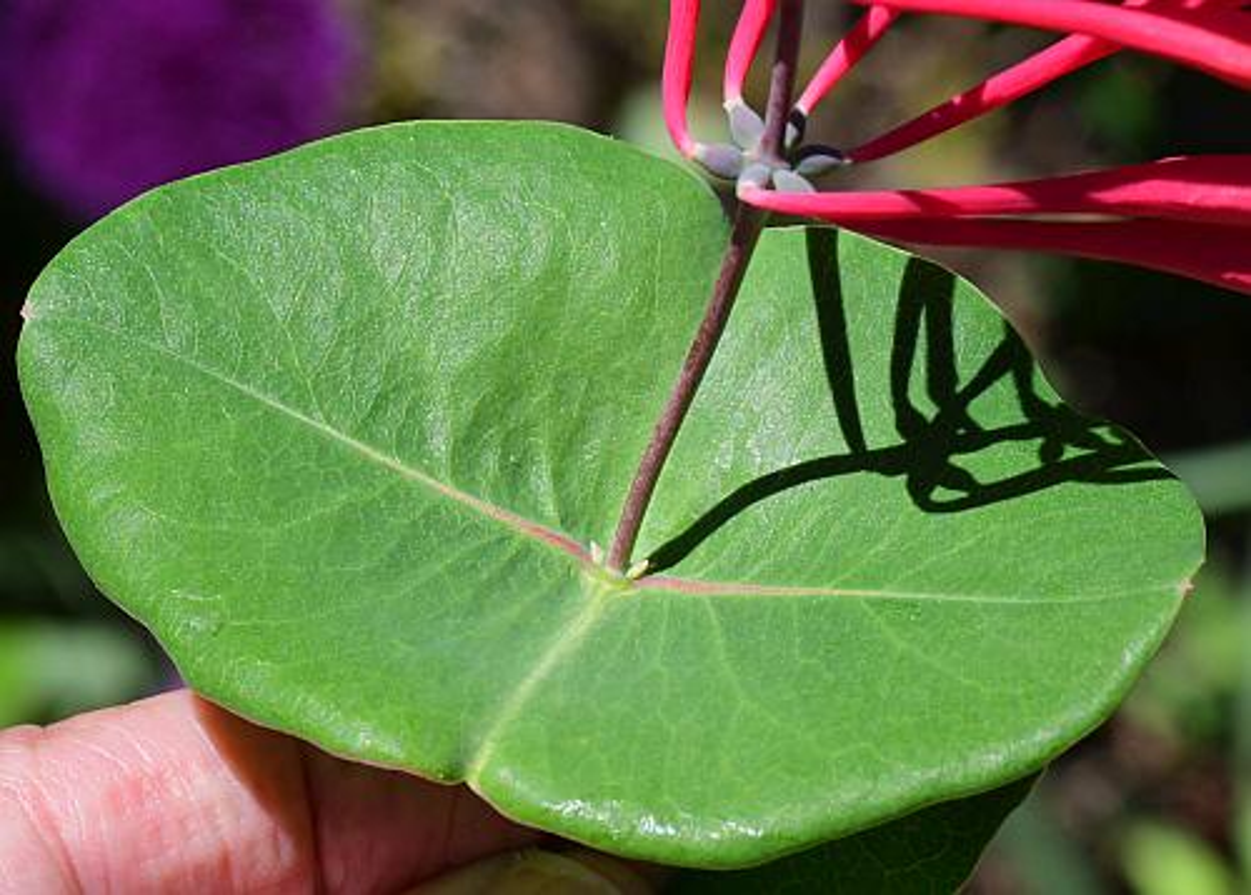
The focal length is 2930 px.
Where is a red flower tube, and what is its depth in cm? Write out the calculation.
Position in the image: (989, 93)
Edges: (851, 158), (1114, 43)
Apparent size = √((1114 − 851)² + (158 − 43)²) = 287 px
True size ≈ 2.1 cm
Depth = focal length × true size ÷ apparent size = 2930 × 2.1 ÷ 287 = 21.4 cm
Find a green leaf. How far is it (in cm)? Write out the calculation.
Position in the image: (501, 433)
Edges: (21, 343), (1162, 633)
Apparent size = √((1162 − 21)² + (633 − 343)²) = 1177 px
True size ≈ 9.5 cm
Depth = focal length × true size ÷ apparent size = 2930 × 9.5 ÷ 1177 = 23.6 cm
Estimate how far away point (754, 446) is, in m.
0.245
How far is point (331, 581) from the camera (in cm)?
23.1
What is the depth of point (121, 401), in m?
0.234
